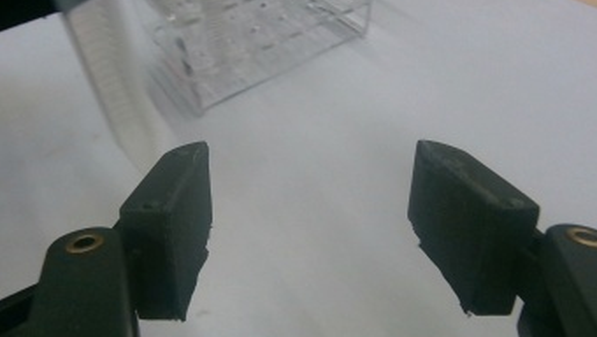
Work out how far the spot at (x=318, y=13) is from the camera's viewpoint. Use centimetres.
27.6 centimetres
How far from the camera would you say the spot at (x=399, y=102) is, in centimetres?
26.6 centimetres
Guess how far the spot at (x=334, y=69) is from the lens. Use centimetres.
29.0 centimetres
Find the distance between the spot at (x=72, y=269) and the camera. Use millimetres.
62 millimetres
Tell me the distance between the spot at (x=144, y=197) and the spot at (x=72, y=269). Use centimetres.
1.9 centimetres
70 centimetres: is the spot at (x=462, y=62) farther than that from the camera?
no
